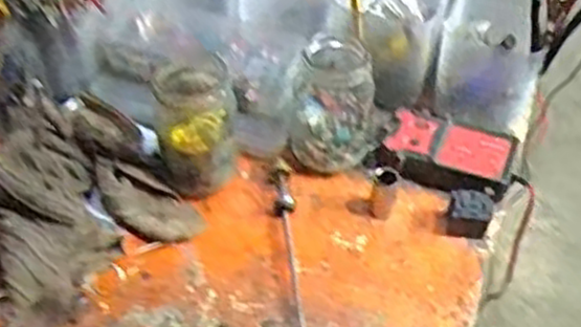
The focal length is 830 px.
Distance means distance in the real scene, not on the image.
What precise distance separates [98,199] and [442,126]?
0.279 metres

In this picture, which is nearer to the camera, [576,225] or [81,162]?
[81,162]

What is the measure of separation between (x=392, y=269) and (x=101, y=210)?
8.78 inches

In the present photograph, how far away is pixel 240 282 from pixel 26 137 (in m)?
0.199

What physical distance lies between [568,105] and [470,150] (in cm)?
67.2

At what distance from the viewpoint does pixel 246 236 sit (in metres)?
0.625

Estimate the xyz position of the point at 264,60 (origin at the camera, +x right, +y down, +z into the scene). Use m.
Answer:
(-0.022, -0.086, 0.699)

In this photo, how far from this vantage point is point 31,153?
635 mm

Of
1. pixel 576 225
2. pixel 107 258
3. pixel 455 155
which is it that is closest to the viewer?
pixel 107 258

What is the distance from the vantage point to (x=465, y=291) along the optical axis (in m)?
0.595

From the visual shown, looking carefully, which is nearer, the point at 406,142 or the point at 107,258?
the point at 107,258

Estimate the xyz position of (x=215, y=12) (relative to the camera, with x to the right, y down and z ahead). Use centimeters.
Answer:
(-6.6, -13.3, 73.9)

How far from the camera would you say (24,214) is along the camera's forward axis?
61.5cm

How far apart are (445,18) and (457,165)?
0.128m

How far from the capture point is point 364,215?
2.124 feet

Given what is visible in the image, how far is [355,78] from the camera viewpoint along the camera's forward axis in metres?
0.609

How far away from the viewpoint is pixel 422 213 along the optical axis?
0.650 m

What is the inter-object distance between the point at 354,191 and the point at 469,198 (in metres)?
0.093

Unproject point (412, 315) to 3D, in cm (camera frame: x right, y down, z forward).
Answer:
(8.8, 10.9, 58.6)

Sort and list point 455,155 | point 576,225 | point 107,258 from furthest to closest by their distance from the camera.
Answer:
point 576,225 → point 455,155 → point 107,258

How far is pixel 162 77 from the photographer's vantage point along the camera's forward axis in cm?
62.4

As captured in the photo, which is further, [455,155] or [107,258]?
[455,155]

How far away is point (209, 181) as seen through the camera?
0.647 metres
